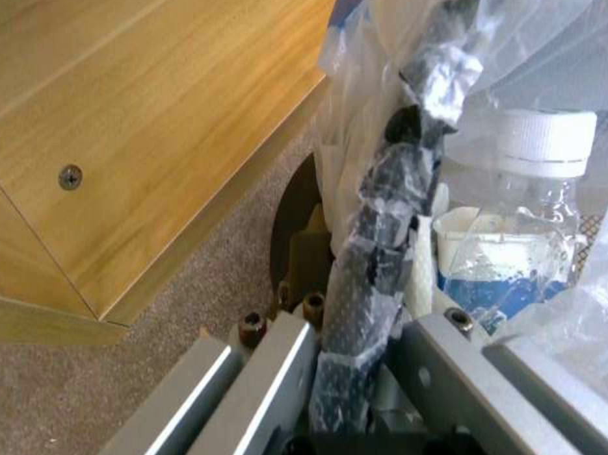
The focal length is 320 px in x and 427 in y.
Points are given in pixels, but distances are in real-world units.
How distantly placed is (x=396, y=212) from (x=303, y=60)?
253 mm

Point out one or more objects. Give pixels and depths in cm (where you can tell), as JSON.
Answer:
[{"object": "clear bottle", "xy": [543, 185]}, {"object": "trash bin", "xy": [387, 206], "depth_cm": 7.1}]

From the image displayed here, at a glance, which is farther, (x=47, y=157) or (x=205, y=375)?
(x=47, y=157)

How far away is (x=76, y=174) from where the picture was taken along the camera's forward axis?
8.76 inches

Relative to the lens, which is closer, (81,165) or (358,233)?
(358,233)

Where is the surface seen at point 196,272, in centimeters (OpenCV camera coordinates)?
(-11.1, 3.4, 32.2)

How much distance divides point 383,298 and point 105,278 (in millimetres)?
210

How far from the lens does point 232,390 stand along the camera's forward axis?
0.062 meters

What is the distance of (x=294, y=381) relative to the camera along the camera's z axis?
7.2 centimetres

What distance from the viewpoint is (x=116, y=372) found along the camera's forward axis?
284 mm

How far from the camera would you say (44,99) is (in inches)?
8.95

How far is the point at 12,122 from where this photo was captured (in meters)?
0.219

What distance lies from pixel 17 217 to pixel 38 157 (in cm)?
3.5

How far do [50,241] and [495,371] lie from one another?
255mm

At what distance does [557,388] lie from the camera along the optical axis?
62 millimetres

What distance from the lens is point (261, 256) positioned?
345mm

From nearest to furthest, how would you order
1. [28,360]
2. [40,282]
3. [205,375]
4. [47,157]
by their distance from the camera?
[205,375]
[40,282]
[47,157]
[28,360]

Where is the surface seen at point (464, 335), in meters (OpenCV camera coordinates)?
(0.040, 0.020, 0.079)
